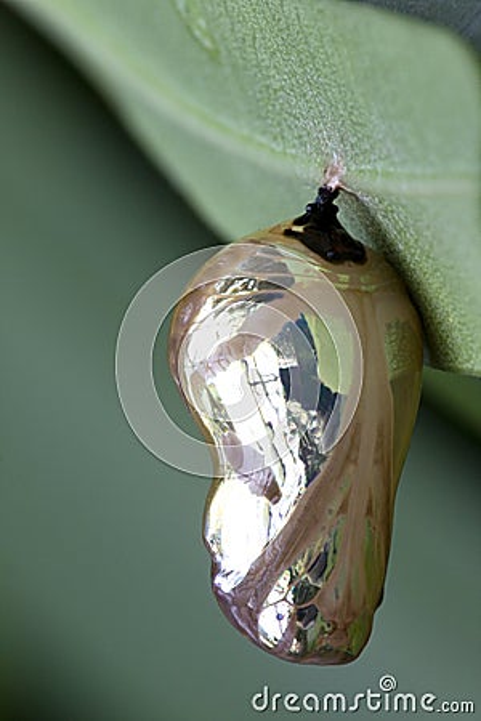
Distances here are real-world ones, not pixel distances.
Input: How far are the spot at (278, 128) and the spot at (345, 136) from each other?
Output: ~0.7cm.
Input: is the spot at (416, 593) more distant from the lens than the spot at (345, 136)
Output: Yes.
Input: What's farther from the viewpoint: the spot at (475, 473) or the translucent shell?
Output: The spot at (475, 473).
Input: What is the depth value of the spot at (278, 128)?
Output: ~7.1cm.
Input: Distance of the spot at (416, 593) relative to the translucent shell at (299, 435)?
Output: ~2.6cm.
